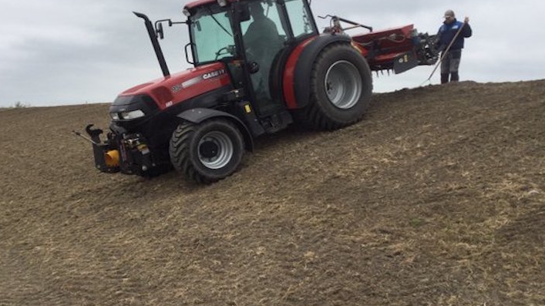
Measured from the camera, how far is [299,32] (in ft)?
25.0

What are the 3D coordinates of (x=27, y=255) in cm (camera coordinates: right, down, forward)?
(-248, 104, 543)

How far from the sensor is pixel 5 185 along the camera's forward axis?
861 centimetres

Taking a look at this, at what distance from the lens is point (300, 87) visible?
7.20m

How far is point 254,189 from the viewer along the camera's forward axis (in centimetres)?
598

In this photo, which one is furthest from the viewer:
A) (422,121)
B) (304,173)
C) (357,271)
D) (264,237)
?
(422,121)

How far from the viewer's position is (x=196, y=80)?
689 cm

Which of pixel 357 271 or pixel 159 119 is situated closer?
pixel 357 271

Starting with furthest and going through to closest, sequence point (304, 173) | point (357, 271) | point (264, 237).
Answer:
1. point (304, 173)
2. point (264, 237)
3. point (357, 271)

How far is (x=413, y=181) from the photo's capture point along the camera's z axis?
207 inches

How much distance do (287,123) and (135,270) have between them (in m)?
3.61

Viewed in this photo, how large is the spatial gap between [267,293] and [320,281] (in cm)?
38

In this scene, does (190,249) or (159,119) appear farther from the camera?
(159,119)

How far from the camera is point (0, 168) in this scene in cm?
980

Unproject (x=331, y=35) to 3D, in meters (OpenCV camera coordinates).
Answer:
(0.85, -1.70, 7.70)

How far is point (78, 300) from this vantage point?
4191 mm

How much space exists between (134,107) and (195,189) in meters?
1.25

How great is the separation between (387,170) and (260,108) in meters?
2.25

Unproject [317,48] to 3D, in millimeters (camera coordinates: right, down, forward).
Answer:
(618, -1439, 7332)

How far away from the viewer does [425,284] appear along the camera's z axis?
11.8 feet

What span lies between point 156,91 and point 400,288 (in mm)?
4142

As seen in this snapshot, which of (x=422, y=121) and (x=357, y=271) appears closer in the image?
(x=357, y=271)

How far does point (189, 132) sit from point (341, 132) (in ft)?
7.46
